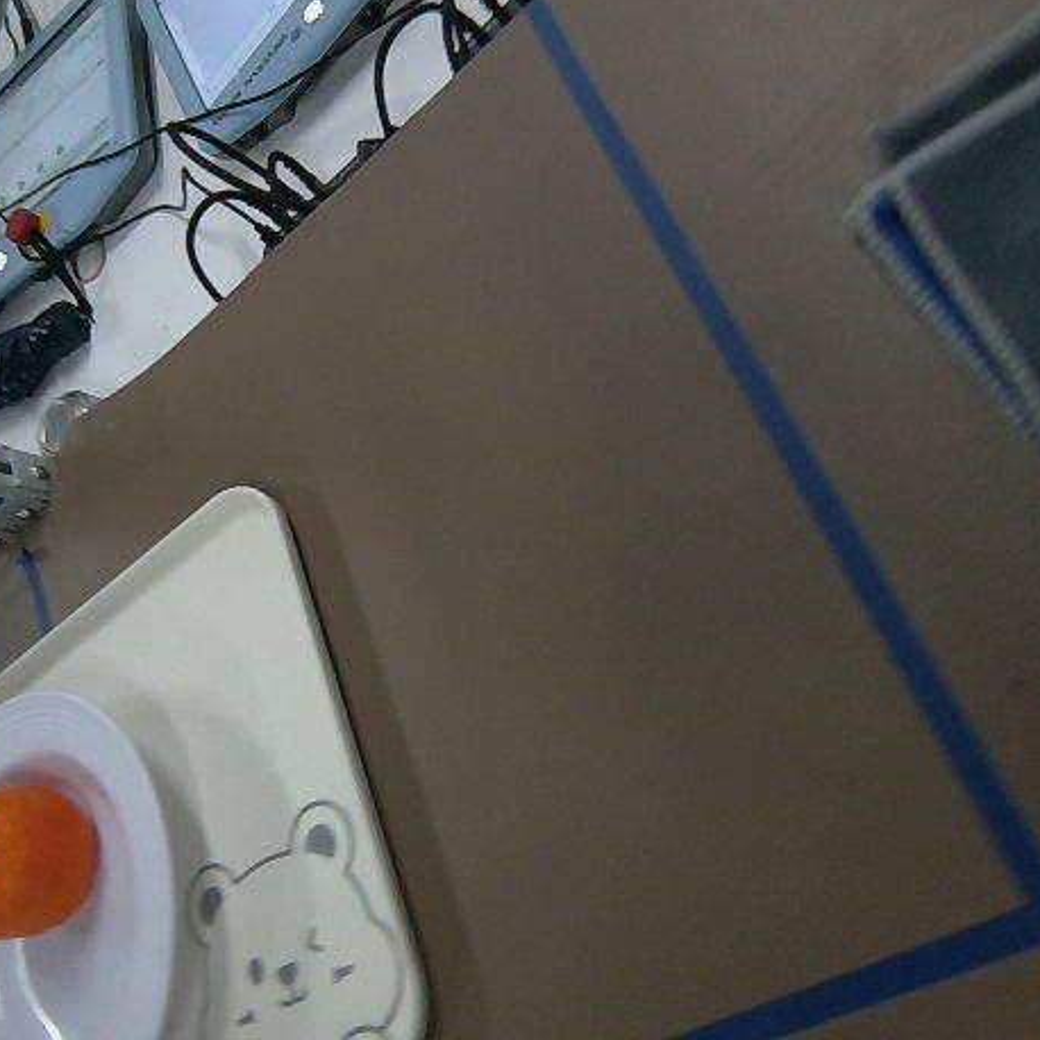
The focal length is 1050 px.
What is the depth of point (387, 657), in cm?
43.6
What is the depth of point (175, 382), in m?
0.564
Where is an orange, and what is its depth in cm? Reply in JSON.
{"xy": [21, 859], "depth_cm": 48.3}
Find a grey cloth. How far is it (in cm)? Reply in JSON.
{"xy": [1000, 212], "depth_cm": 31.3}
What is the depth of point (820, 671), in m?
0.328
